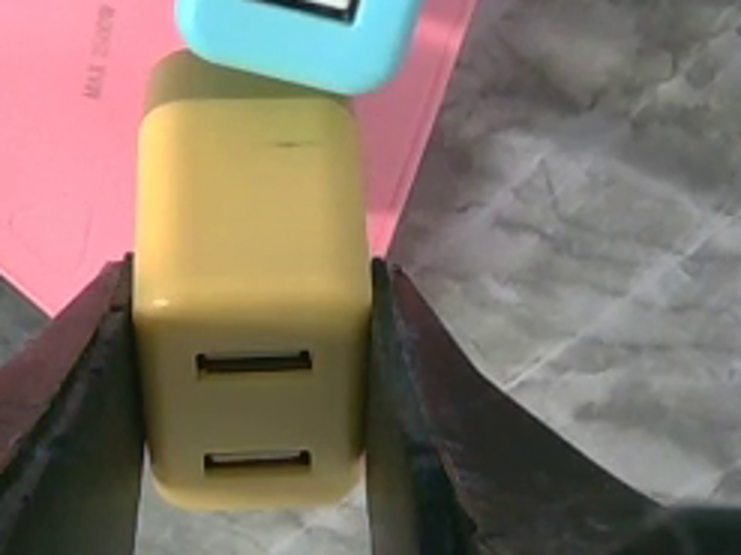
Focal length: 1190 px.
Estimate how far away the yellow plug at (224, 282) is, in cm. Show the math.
Actual size ≈ 2.5 cm
Opposite edges: (133, 282), (367, 282)
Size in the image = 367 − 133 = 234 px
Distance = focal length × actual size / size in the image = 1190 × 2.5 / 234 = 12.7 cm
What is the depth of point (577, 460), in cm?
8.6
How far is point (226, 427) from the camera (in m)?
0.112
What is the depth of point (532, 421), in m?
0.096
